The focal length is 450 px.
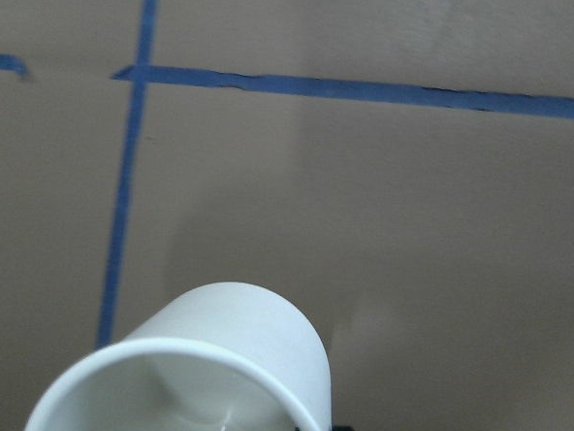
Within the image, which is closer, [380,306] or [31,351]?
[380,306]

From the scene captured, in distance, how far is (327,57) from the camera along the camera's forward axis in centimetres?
26.8

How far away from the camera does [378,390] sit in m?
0.254

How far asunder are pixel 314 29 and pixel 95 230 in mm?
194

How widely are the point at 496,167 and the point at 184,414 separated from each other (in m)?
0.202

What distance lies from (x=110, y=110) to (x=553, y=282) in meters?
0.289

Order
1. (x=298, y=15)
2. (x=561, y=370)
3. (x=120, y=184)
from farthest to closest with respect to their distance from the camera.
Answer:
(x=120, y=184) > (x=298, y=15) > (x=561, y=370)

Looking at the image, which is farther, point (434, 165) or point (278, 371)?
point (434, 165)

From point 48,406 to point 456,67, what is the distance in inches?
9.74

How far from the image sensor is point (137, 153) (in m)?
0.297

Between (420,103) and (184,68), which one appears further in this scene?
(184,68)

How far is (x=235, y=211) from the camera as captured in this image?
0.279 metres

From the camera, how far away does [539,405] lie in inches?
9.22

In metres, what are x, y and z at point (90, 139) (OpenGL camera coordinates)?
(-0.135, 0.052, -0.307)

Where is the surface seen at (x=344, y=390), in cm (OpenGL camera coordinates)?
(3.3, -10.1, -25.9)

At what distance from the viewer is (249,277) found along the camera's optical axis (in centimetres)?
27.5

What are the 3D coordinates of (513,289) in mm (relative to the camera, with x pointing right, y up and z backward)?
(120, -39, -239)

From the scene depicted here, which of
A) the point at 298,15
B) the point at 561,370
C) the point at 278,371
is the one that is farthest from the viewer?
the point at 298,15

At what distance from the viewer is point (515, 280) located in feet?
0.784

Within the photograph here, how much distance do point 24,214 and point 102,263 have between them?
0.073 meters

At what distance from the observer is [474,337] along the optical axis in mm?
243

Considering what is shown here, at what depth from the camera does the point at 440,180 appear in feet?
0.819

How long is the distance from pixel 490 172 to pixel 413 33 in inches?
3.55
